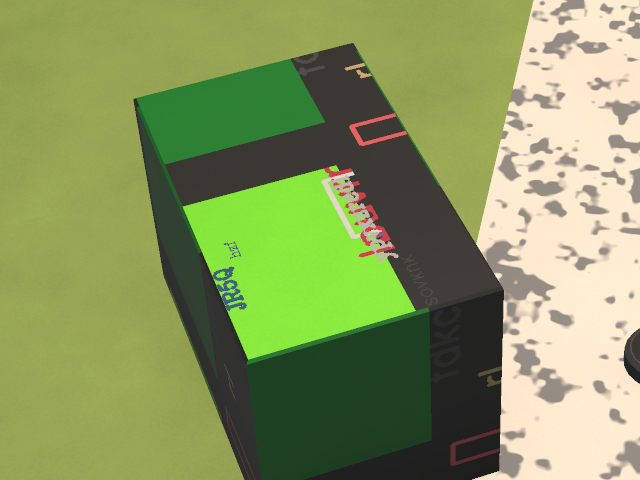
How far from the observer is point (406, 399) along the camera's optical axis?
0.450 meters

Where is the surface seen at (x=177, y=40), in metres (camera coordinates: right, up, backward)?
(-0.055, 0.078, -0.649)

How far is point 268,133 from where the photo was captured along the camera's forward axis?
48.4 centimetres

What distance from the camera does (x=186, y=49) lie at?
2.114ft

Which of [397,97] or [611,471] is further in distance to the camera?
[397,97]

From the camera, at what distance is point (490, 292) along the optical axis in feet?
1.421

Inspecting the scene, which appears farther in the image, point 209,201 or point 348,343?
point 209,201

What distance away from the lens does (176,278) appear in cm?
51.8

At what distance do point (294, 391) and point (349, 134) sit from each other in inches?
3.41

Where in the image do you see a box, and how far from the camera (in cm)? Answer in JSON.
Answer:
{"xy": [323, 276], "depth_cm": 44.0}

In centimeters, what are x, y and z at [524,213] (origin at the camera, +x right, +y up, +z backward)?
(6.9, 0.9, -56.5)

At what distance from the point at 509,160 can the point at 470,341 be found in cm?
15.5

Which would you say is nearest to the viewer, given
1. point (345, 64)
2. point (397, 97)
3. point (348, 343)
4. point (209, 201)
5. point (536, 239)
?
point (348, 343)

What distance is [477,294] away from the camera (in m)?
0.432

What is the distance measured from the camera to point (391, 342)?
43.3 cm

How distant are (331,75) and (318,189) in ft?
0.169

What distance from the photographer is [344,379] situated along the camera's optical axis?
436 millimetres

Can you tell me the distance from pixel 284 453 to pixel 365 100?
4.36 inches
